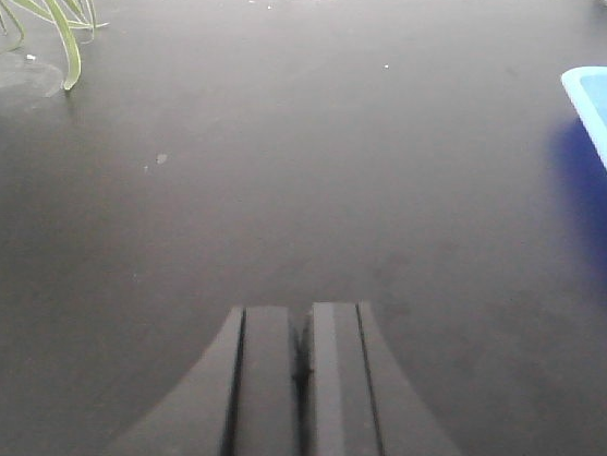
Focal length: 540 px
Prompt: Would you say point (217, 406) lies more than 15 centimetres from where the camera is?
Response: No

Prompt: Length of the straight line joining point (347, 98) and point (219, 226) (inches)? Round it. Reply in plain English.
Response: The vector from point (347, 98) to point (219, 226) has a length of 8 inches.

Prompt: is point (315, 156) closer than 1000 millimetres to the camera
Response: Yes

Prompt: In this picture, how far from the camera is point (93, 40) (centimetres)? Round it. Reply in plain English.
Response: The camera is separated from point (93, 40) by 64 centimetres.

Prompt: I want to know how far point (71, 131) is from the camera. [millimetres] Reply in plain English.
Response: In camera coordinates, point (71, 131) has a depth of 467 millimetres.

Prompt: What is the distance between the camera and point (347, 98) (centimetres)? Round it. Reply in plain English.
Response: The camera is separated from point (347, 98) by 51 centimetres.

